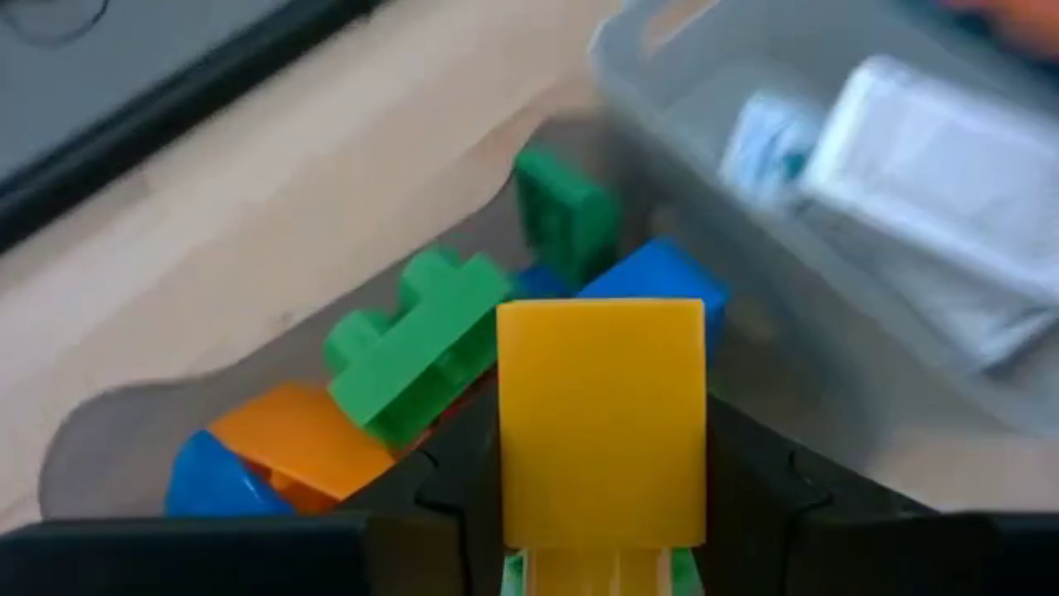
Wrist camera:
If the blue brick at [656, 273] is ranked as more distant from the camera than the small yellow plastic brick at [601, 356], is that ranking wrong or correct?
Correct.
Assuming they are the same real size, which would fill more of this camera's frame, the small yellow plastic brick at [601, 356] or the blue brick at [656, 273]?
The small yellow plastic brick.
